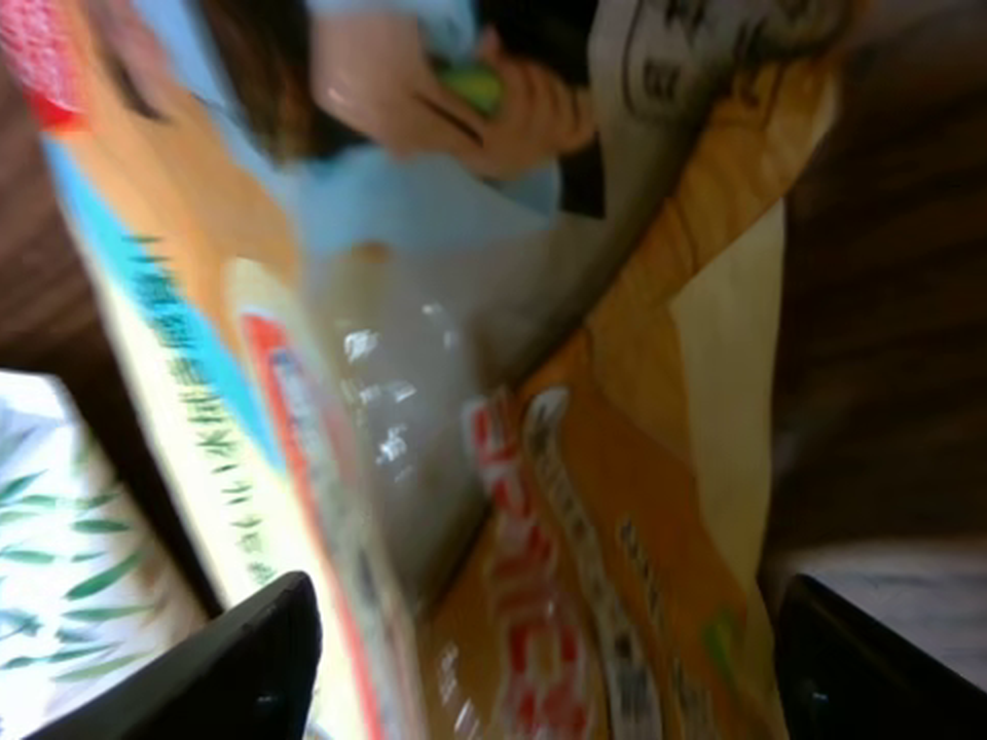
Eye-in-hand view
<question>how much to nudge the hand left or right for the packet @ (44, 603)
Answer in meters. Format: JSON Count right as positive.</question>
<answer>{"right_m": -0.108}</answer>
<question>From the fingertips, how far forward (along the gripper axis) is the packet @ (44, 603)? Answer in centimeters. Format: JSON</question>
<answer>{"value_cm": 3.6}</answer>
